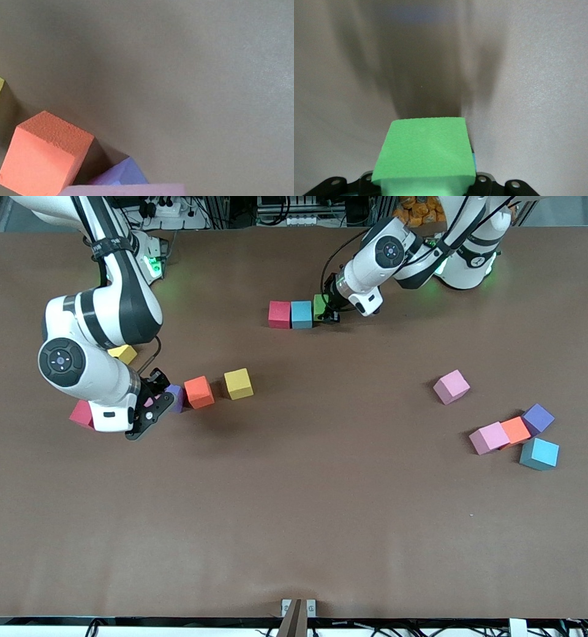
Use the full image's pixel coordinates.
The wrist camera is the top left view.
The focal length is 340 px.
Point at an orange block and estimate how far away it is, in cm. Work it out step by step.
Pixel: (44, 157)
Edge pixels: (24, 195), (62, 119)
Size in the image = sqrt((62 - 24)^2 + (195 - 119)^2) = 85 px
True size: about 8.1 cm
Depth = focal length * true size / size in the image = 340 * 8.1 / 85 = 32.4 cm
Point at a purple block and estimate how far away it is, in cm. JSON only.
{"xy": [123, 171], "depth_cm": 31.5}
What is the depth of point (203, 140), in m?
0.33
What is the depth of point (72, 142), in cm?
31.3
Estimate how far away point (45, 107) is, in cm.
34.8
